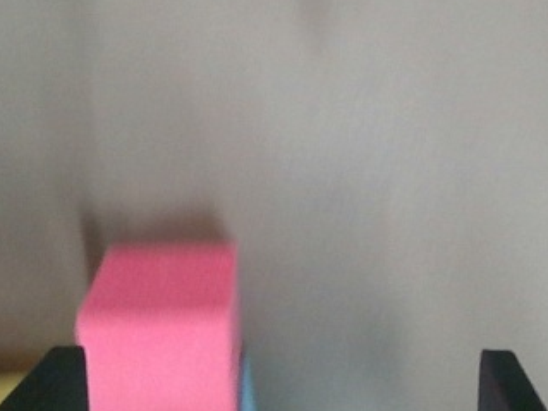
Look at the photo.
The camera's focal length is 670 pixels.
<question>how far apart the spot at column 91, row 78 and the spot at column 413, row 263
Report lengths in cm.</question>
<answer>17.1 cm</answer>
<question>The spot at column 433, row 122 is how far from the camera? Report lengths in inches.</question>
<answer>11.6 in</answer>
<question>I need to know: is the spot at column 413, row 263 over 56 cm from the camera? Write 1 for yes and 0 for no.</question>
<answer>0</answer>
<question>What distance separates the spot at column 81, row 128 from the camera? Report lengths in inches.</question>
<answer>11.6 in</answer>
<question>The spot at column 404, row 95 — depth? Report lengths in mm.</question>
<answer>290 mm</answer>
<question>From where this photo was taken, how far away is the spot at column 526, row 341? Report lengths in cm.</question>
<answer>34.2 cm</answer>
